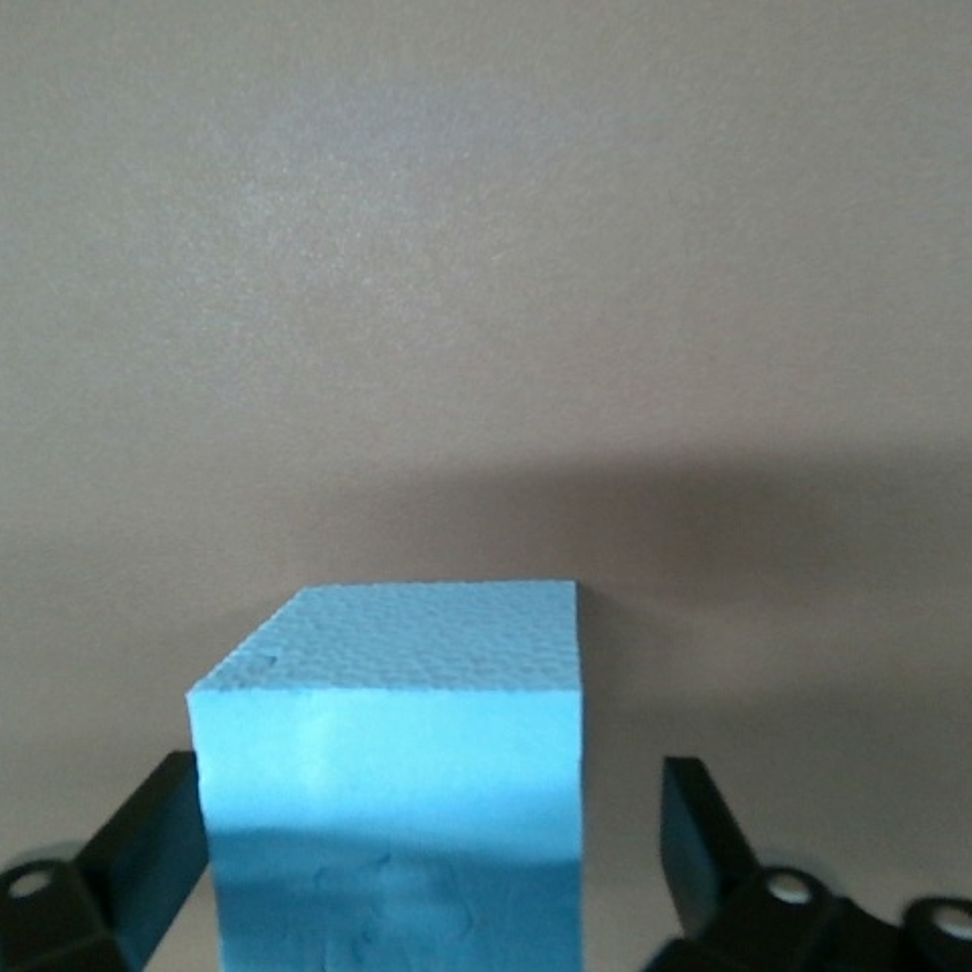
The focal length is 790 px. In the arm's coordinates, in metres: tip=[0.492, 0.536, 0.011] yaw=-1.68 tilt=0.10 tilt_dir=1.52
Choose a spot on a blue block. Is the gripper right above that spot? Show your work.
Blue block: pixel (389, 790)
Going straight down, the gripper lands at: (443, 774)
Gap right in the image ≈ 0.000 m
Gap up in the image ≈ 0.021 m (measured parallel to the ground, though from here the point appears below the landing spot)
Image right, in the arm's axes = (cos(yaw), sin(yaw)) = (cos(-1.68), sin(-1.68)) = (-0.109, -0.994)
Image up, in the arm's axes = (-sin(yaw), cos(yaw)) = (0.994, -0.109)
Move = gap right · image right + gap up · image up = 0.000 · (-0.109, -0.994) + 0.021 · (0.994, -0.109) = (0.021, -0.002) m
Goal = tip + move = (0.492, 0.536) + (0.021, -0.002) = (0.513, 0.534) m
Length of the move = √(0.021² + (-0.002)²) = 0.021 m
Lined up (within 0.02 m)? 0.021 ≥ 0.02, so no
